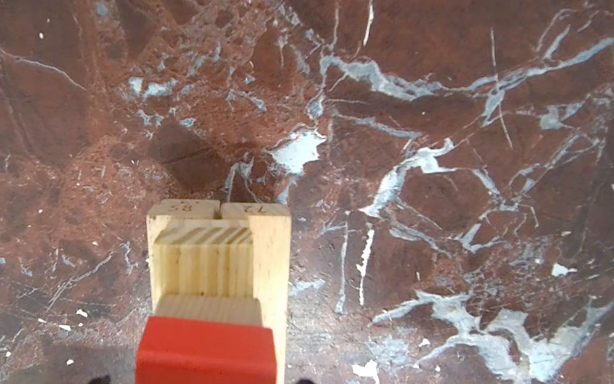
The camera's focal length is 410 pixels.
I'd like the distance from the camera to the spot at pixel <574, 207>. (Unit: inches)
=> Roughly 7.7 in from the viewpoint.
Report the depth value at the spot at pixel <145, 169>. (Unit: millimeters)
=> Roughly 162 mm from the viewpoint.
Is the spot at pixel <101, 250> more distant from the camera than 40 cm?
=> no
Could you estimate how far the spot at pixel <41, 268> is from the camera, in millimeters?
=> About 164 mm.
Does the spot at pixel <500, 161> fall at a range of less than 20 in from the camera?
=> yes
